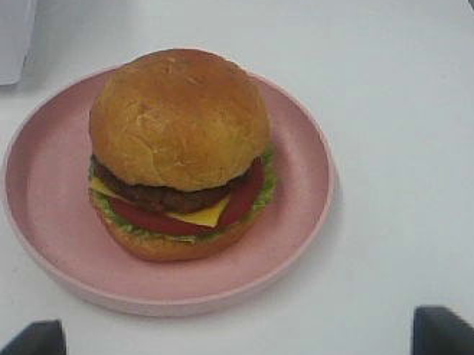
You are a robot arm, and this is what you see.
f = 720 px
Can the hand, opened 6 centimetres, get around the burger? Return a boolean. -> False
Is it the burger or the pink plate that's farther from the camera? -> The pink plate
